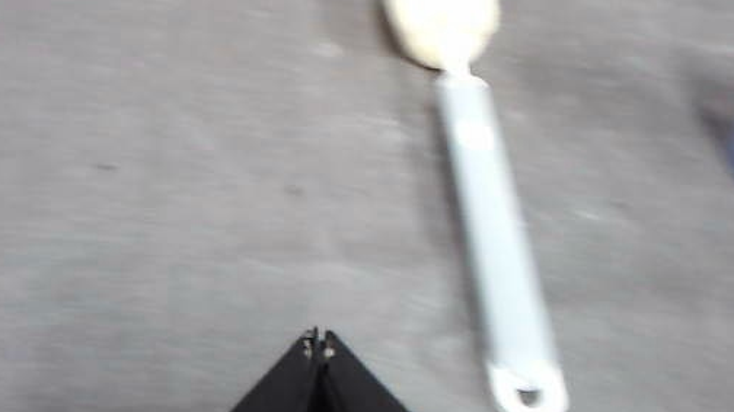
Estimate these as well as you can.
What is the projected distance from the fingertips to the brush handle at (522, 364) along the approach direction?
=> 63 millimetres
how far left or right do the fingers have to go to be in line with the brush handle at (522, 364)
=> Right by 64 millimetres
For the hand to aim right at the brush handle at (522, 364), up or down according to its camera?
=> Down
